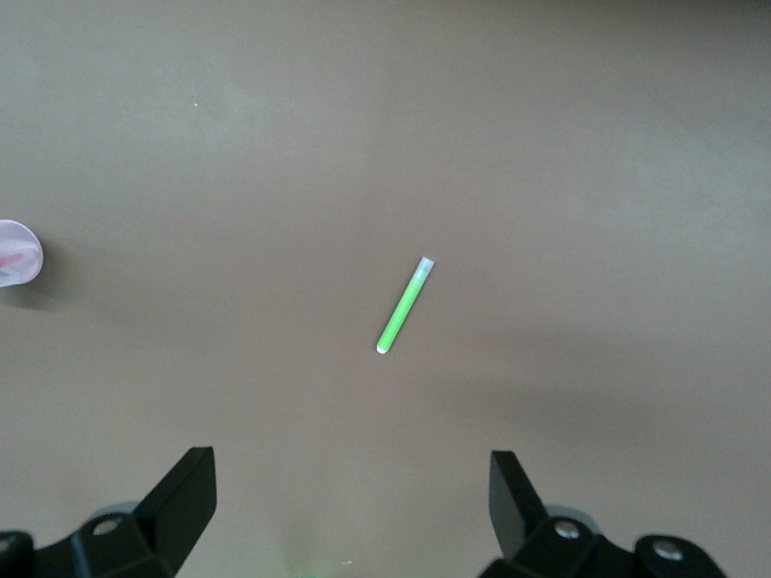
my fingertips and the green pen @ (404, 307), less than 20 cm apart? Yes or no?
No.
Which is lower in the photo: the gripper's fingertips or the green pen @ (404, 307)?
The gripper's fingertips.
